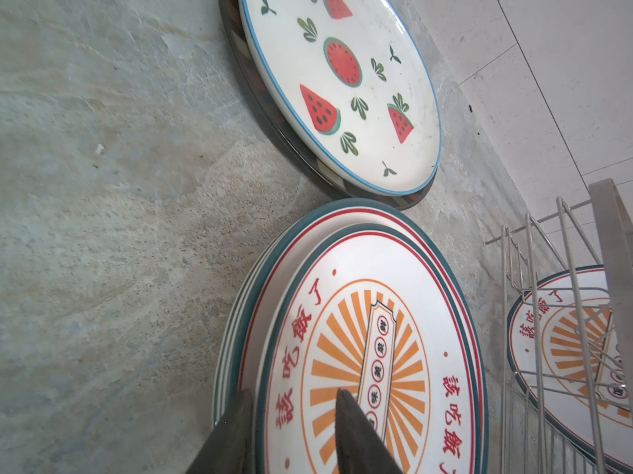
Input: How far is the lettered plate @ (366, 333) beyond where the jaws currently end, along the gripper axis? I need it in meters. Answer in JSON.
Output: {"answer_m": 0.057}
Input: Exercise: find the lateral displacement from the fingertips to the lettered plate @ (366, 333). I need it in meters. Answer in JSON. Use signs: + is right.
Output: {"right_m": 0.044}
